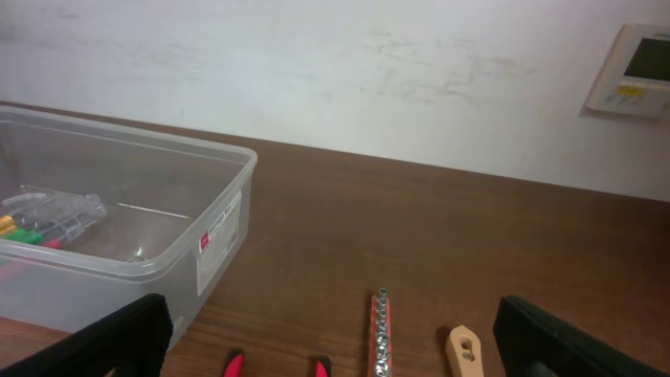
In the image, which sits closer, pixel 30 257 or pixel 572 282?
pixel 30 257

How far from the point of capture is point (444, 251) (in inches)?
15.93

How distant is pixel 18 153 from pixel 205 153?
0.239 meters

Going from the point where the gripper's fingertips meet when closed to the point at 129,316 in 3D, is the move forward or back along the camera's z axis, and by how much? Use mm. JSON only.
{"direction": "back", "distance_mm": 18}

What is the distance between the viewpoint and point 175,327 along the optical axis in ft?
0.835

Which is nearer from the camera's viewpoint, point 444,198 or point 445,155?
point 444,198

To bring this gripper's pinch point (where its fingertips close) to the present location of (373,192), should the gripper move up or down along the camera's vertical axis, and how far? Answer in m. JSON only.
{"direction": "up", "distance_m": 0.027}

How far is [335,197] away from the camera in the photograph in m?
0.486

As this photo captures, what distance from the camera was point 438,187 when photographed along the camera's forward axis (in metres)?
0.548

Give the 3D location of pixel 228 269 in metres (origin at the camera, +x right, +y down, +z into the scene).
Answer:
(-0.104, 0.083, 0.341)

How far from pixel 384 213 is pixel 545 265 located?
203 mm

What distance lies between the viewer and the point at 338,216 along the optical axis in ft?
1.465

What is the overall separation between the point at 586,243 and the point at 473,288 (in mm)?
222

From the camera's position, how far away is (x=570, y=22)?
0.491 metres

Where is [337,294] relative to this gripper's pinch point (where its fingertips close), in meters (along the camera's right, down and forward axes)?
(0.006, 0.069, 0.233)

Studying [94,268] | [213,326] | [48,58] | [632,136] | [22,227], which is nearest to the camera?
[94,268]

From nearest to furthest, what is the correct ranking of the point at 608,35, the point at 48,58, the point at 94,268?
the point at 94,268, the point at 608,35, the point at 48,58

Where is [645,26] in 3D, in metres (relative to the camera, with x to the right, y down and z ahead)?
(0.442, -0.226, 0.476)

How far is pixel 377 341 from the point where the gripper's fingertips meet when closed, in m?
0.211

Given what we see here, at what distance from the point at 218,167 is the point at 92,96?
1.550ft

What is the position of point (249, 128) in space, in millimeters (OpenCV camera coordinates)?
(-154, -110, 635)

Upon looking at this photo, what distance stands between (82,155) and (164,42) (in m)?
0.292

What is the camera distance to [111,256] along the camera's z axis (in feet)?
1.103

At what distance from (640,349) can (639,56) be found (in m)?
0.422

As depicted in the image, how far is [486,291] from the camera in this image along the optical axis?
0.354 m

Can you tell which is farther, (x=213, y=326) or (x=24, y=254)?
(x=213, y=326)

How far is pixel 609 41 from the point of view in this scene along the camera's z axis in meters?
0.495
